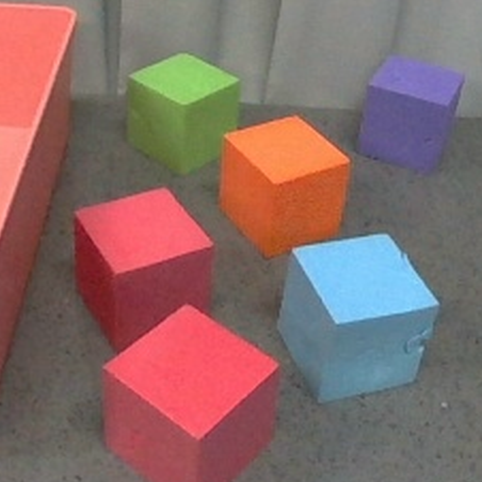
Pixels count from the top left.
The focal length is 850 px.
Looking at the picture, what's the actual width of the purple cube at 412,94? [centimetres]
Answer:
6.5cm.
Tell me the distance between the camera and the purple cube at 412,94. [centimetres]
Answer:
62.8cm.
